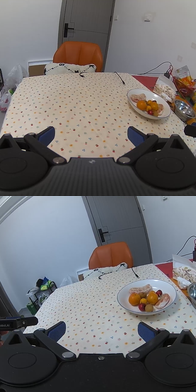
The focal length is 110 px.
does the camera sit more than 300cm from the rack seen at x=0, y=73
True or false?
false
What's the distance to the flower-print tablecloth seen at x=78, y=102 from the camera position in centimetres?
roughly 42.3cm
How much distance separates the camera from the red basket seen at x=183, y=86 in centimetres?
roughly 69.8cm
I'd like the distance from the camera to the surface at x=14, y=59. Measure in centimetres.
roughly 134.8cm
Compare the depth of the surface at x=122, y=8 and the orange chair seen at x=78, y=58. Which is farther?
the surface at x=122, y=8
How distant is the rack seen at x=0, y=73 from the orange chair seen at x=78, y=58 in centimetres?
roughly 141.2cm
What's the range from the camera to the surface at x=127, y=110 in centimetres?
roughly 42.6cm
